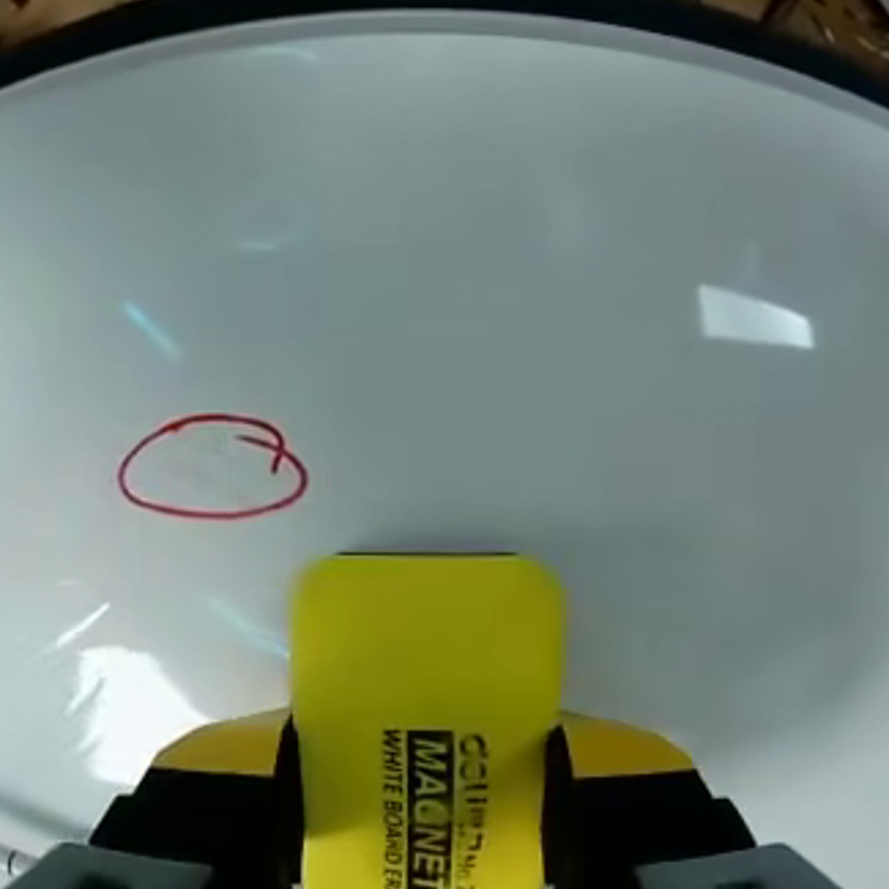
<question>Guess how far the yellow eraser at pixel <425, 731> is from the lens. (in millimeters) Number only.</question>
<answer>89</answer>
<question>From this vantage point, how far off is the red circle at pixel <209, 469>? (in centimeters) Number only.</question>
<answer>13.0</answer>
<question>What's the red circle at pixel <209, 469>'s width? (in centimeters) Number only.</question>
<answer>2.6</answer>
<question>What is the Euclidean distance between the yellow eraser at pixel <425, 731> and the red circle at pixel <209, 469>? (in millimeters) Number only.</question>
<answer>79</answer>
